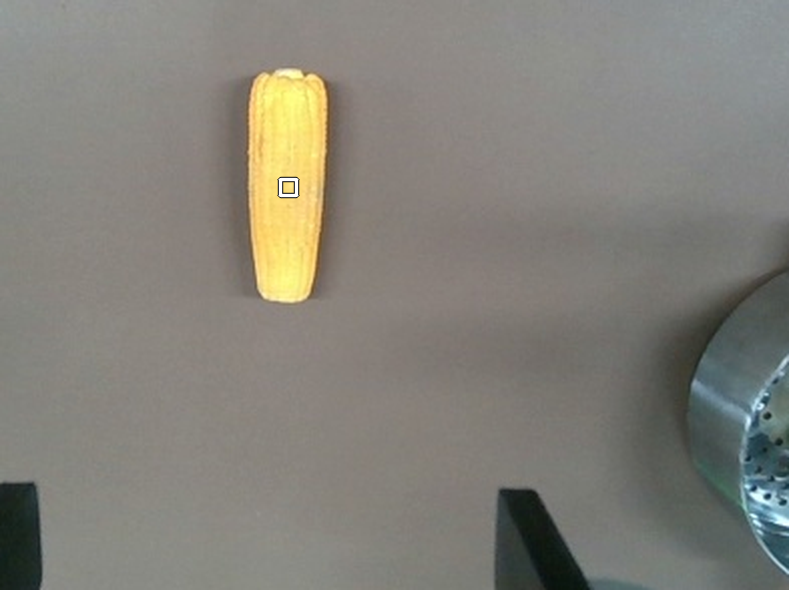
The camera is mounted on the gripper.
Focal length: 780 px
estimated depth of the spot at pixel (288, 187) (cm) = 50.3
